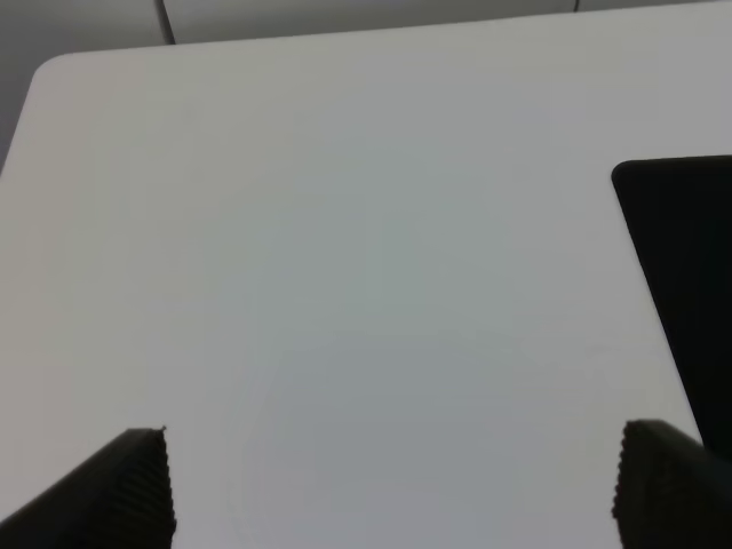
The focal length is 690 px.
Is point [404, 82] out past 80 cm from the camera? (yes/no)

no

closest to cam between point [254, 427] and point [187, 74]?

point [254, 427]

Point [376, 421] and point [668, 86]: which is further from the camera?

point [668, 86]

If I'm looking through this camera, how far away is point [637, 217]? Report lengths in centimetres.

48.8

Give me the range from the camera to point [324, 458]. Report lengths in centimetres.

39.6

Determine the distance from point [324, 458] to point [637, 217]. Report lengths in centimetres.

27.3

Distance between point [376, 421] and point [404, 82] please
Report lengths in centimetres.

29.7

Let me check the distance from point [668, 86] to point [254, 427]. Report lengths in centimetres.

42.6

